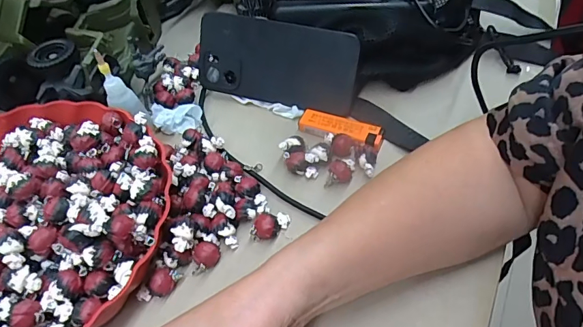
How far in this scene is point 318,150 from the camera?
0.381m

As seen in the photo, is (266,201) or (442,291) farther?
(266,201)

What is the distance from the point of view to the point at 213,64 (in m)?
0.452

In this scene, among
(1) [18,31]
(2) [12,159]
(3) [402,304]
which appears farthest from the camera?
(1) [18,31]

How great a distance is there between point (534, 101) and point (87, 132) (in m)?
0.342

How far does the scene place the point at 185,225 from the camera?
0.338 meters

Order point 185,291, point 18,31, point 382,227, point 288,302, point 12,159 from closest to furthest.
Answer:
point 288,302
point 382,227
point 185,291
point 12,159
point 18,31

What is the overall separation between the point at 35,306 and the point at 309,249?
192 mm

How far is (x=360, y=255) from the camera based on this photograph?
264mm

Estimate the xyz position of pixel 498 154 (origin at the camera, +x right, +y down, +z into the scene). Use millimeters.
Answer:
(142, -6, 292)

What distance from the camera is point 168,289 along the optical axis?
0.327 meters

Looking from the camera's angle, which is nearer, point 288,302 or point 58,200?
point 288,302

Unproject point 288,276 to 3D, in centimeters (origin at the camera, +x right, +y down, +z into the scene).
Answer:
(-0.2, 6.4, 24.6)

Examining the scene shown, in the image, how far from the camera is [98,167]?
36.3 cm

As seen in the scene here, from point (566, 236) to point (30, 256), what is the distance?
347 millimetres

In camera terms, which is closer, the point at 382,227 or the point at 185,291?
the point at 382,227

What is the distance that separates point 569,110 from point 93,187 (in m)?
0.335

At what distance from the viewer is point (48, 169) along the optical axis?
358mm

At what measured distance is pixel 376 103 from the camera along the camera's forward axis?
428mm

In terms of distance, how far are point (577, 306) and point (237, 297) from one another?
172 mm

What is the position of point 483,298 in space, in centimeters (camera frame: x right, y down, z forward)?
(13.5, 9.4, 30.1)

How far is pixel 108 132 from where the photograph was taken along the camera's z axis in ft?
1.293

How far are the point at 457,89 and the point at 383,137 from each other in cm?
10.0
